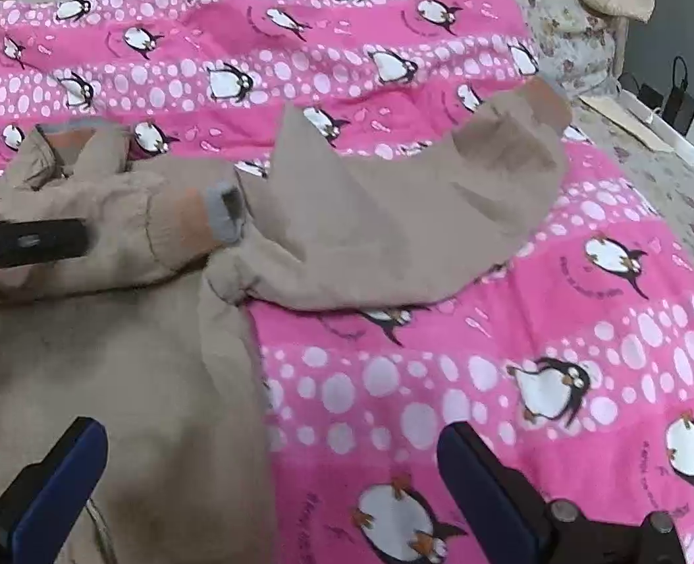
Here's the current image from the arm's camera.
How much more depth does the surface at (330,103) have than the large beige jacket at (102,357)? Answer: 23.5cm.
Does the surface at (506,228) or the pink penguin blanket at (515,357) sit farther from the camera? Answer: The surface at (506,228).
What's the distance to the surface at (321,241) from the camera position? Answer: 23.2cm.
